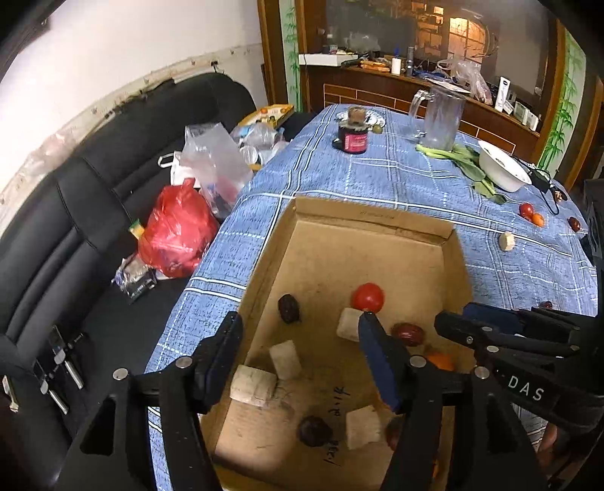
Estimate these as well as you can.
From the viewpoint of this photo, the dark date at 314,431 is 13.5 centimeters away.
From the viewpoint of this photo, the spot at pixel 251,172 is 76.0 centimeters away.
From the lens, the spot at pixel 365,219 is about 26.6 centimeters away.
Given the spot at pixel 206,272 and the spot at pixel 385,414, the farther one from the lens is the spot at pixel 206,272.
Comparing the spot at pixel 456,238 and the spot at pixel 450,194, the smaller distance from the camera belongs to the spot at pixel 456,238.
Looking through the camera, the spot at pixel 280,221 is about 24.7 centimeters away.
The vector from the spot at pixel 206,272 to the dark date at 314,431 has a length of 19.6 centimeters.
